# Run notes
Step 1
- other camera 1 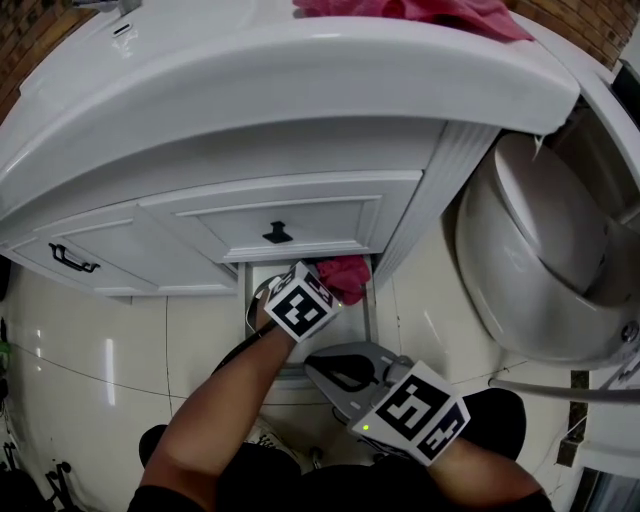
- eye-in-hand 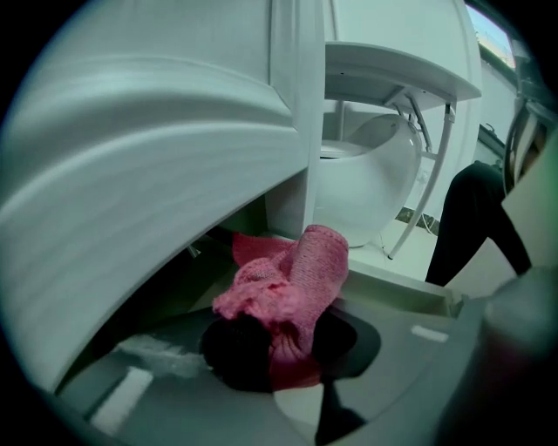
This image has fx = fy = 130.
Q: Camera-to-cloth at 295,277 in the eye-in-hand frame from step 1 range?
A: About 7.3 centimeters.
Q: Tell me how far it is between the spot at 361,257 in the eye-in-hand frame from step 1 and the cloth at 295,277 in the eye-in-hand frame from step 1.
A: About 63.4 centimeters.
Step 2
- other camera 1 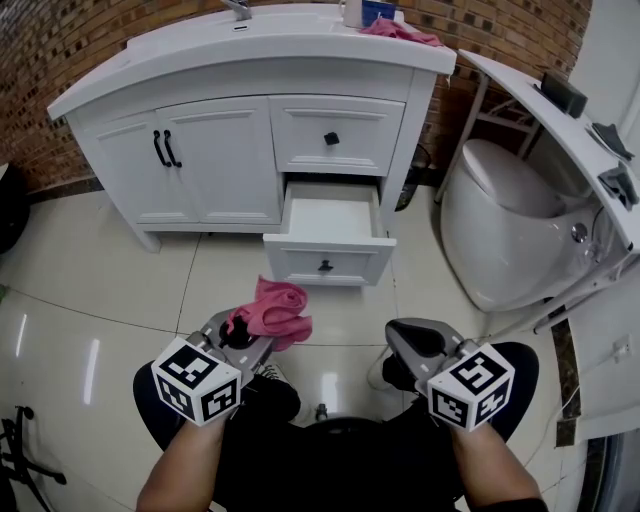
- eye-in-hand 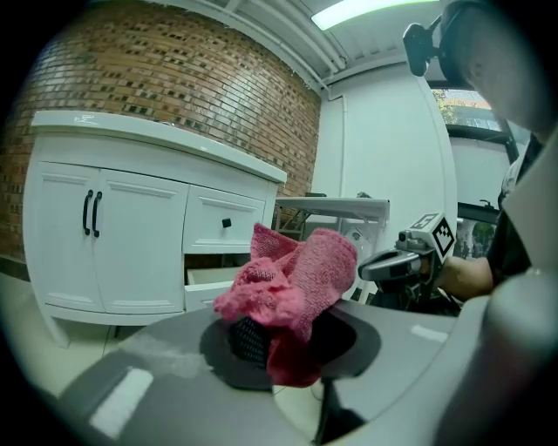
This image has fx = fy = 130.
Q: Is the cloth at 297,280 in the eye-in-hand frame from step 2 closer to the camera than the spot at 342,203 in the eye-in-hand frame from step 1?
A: Yes.
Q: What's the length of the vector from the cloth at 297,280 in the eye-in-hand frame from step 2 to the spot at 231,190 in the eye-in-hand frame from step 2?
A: About 45.4 centimeters.
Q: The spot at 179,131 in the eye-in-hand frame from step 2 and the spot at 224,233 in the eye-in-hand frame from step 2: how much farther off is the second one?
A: About 18.5 centimeters.
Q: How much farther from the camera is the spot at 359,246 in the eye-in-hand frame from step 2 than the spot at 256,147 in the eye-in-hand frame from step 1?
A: 61.9 centimeters.
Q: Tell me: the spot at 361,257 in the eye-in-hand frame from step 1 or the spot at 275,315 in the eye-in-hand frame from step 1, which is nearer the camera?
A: The spot at 275,315 in the eye-in-hand frame from step 1.
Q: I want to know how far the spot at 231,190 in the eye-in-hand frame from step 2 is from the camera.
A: About 45.0 centimeters.
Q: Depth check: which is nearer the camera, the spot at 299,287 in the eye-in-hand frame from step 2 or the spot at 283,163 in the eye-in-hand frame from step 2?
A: The spot at 299,287 in the eye-in-hand frame from step 2.
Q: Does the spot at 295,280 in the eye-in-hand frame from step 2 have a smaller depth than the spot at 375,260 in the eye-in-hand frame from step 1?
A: Yes.
